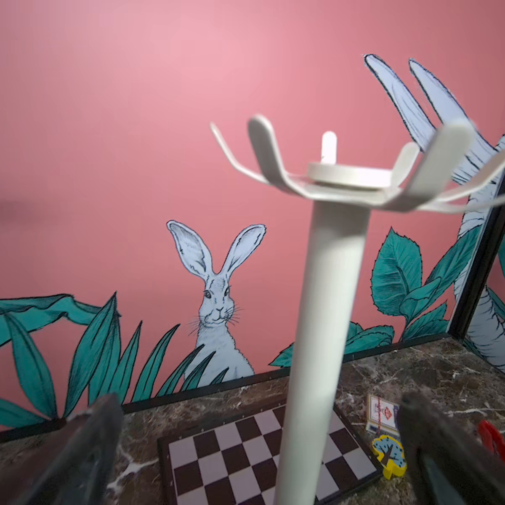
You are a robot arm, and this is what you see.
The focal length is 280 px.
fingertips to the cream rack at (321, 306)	4 cm.
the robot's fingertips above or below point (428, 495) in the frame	Above.
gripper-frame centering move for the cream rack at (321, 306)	2 cm right, 3 cm up.
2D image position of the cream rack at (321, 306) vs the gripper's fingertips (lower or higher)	Higher.
